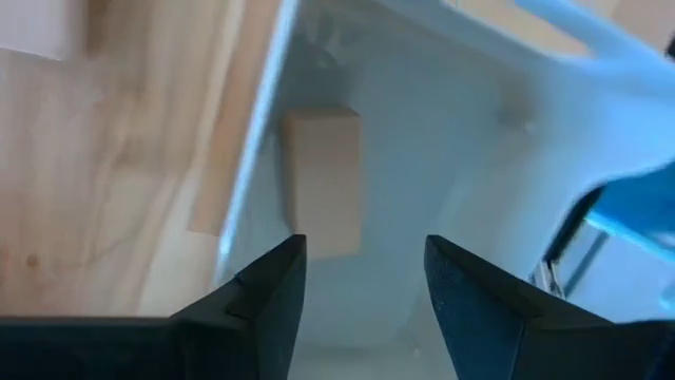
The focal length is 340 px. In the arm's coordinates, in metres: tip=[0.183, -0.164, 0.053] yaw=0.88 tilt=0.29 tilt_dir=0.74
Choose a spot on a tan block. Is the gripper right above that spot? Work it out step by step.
Tan block: pixel (323, 183)
Where the gripper would land: (334, 199)
Gap right in the picture: about -0.004 m
Gap up in the picture: about 0.008 m
Picture right, in the arm's axes = (cos(yaw), sin(yaw)) = (cos(0.88), sin(0.88)) = (0.637, 0.771)
Picture up, in the arm's axes = (-sin(yaw), cos(yaw)) = (-0.771, 0.637)
Move = gap right * picture right + gap up * picture up = -0.004 * (0.637, 0.771) + 0.008 * (-0.771, 0.637) = (-0.009, 0.002) m
New position = tip + move = (0.183, -0.164) + (-0.009, 0.002) = (0.174, -0.162) m
Distance to move = sqrt((-0.009)^2 + 0.002^2) = 0.009 m
Lined up (within 0.02 m)? 0.009 < 0.02, so yes
